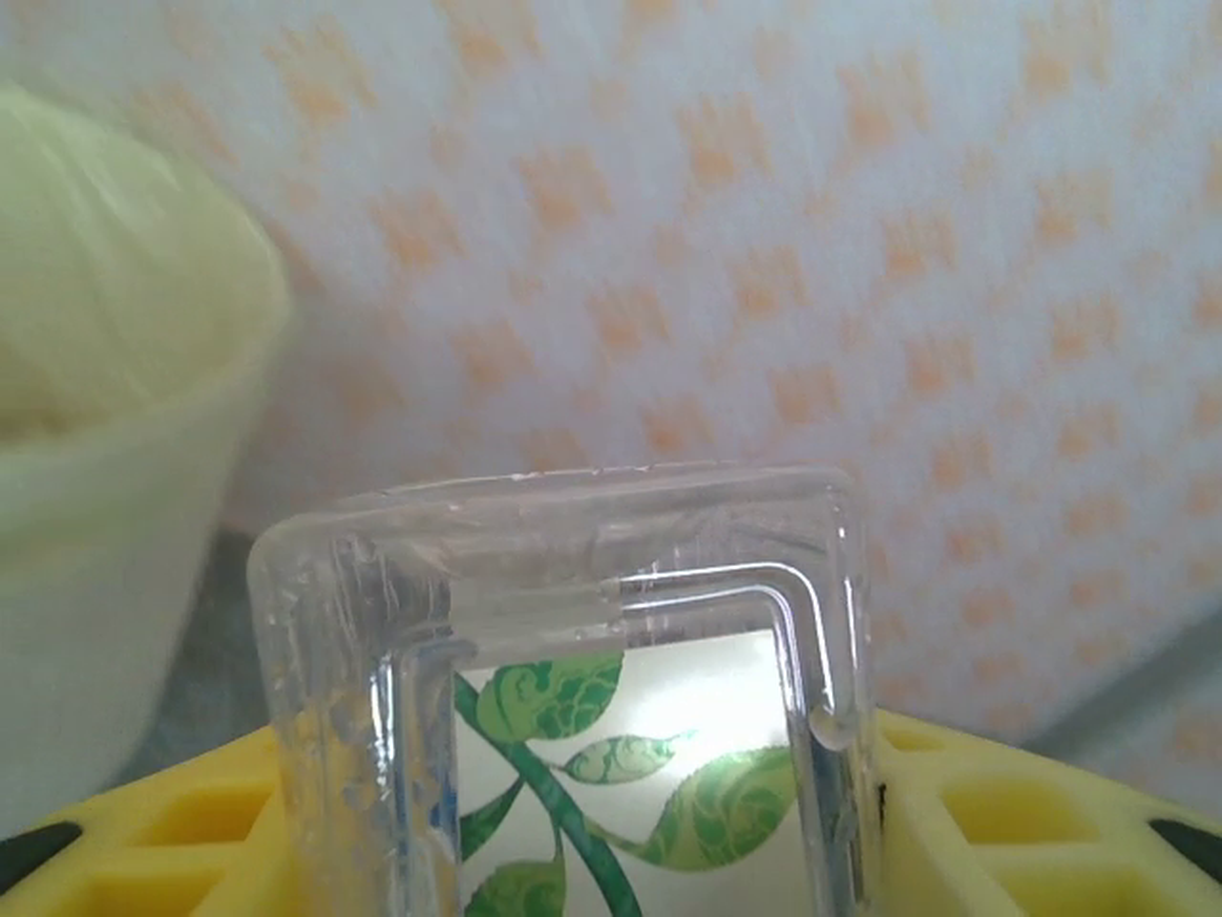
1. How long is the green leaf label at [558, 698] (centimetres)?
1.2 cm.
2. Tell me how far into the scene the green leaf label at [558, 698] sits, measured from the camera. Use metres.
0.068 m.
